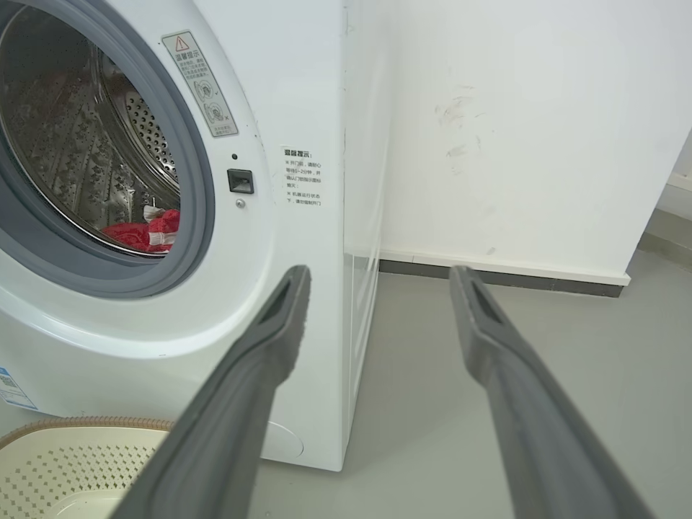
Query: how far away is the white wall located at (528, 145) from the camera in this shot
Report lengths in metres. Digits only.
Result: 0.791
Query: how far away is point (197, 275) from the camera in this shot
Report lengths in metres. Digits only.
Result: 0.410
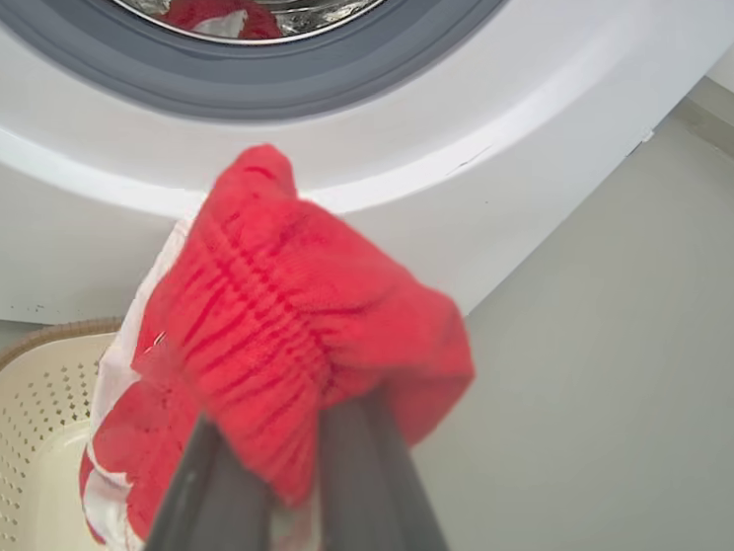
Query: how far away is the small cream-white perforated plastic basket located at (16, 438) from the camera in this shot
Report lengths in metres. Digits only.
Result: 0.374
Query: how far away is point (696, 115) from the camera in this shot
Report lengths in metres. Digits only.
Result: 1.433
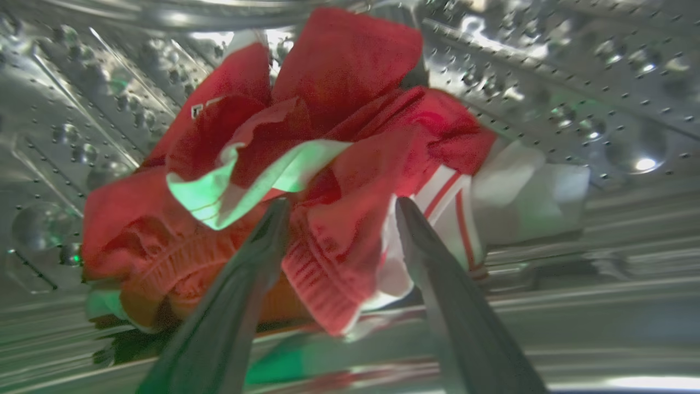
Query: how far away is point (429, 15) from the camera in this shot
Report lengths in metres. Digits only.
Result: 0.230
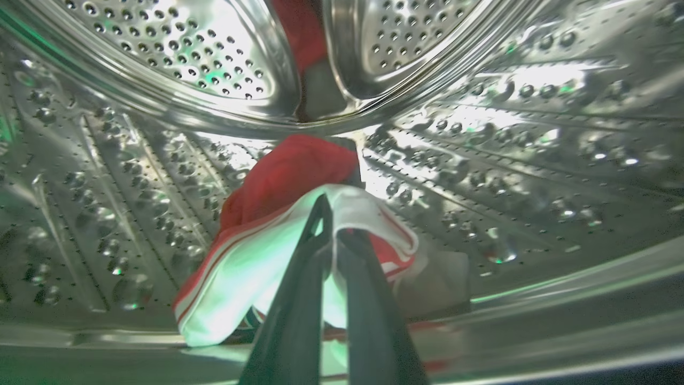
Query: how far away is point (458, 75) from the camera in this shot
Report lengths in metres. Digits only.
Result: 0.300
